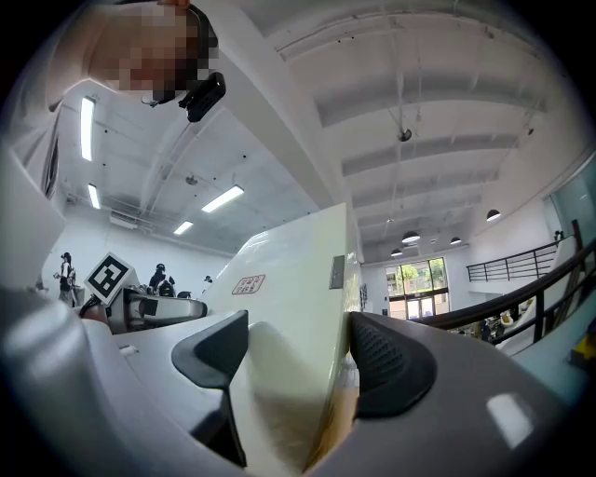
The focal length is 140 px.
estimated 3D distance, the point at 197,218 to the point at 207,273: 7.6 feet
farther object (the point at 263,199 | the point at 207,273): the point at 207,273
spatial distance the point at 182,280 to the point at 202,224: 7.8 feet
